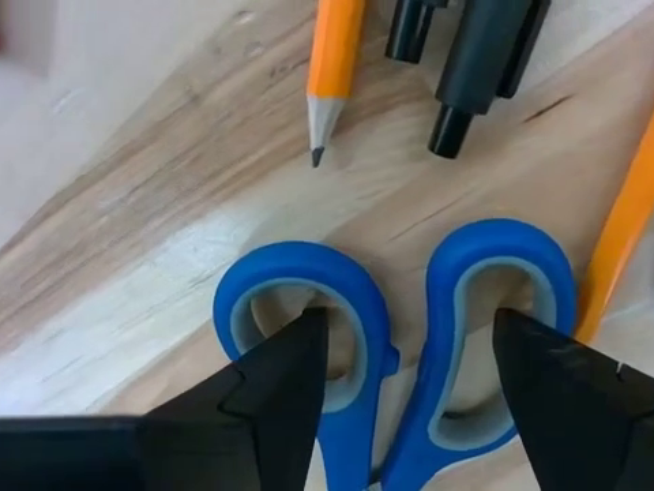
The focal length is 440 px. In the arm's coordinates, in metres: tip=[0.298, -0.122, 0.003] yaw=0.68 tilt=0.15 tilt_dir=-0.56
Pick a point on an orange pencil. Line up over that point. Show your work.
Orange pencil: at (634, 216)
Going straight down, the gripper lands at: (413, 326)
Error right in the picture ≈ 0.042 m
Error up in the picture ≈ 0.033 m
Picture right, in the arm's axes = (cos(yaw), sin(yaw)) = (cos(0.68), sin(0.68)) = (0.778, 0.629)
Picture up, in the arm's axes = (-sin(yaw), cos(yaw)) = (-0.629, 0.778)
Move = error right × picture right + error up × picture up = 0.042 × (0.778, 0.629) + 0.033 × (-0.629, 0.778) = (0.012, 0.052) m
New position = tip + move = (0.298, -0.122) + (0.012, 0.052) = (0.310, -0.070) m
Length of the move = √(0.012² + 0.052²) = 0.053 m
Lined up to begin with (within 0.02 m)? 0.053 ≥ 0.02, so no
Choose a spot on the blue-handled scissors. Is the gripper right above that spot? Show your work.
Blue-handled scissors: at (440, 441)
Going straight down, the gripper lands at: (413, 326)
Error right in the picture ≈ 0.007 m
Error up in the picture ≈ -0.030 m
Picture right, in the arm's axes = (cos(yaw), sin(yaw)) = (cos(0.68), sin(0.68)) = (0.778, 0.629)
Picture up, in the arm's axes = (-sin(yaw), cos(yaw)) = (-0.629, 0.778)
Move = error right × picture right + error up × picture up = 0.007 × (0.778, 0.629) + (-0.030) × (-0.629, 0.778) = (0.024, -0.019) m
New position = tip + move = (0.298, -0.122) + (0.024, -0.019) = (0.322, -0.141) m
Length of the move = √(0.024² + (-0.019)²) = 0.031 m
Lined up (within 0.02 m)? 0.031 ≥ 0.02, so no
